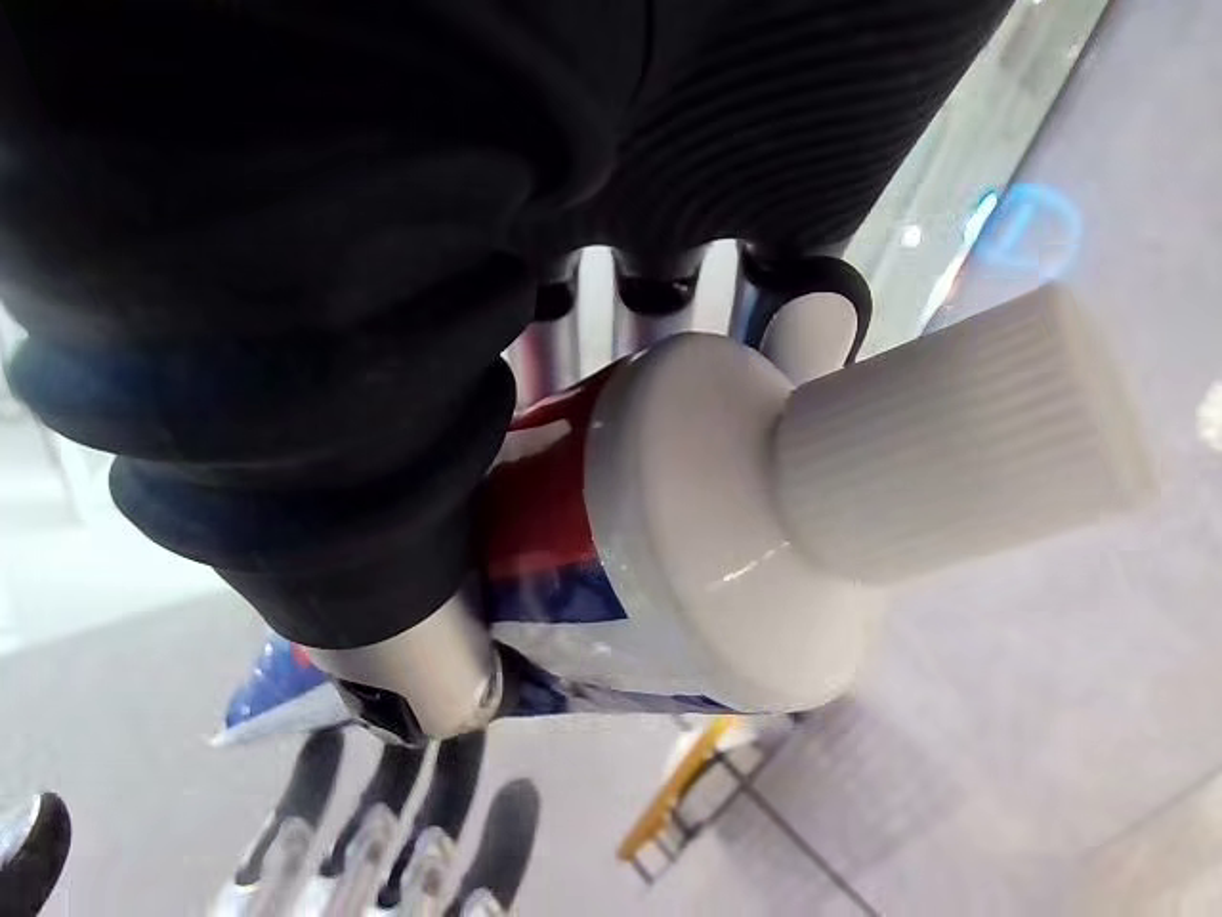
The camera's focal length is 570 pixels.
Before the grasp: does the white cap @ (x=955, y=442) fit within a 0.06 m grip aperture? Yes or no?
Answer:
yes
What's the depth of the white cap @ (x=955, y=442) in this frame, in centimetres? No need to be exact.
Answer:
It's about 6 cm away.
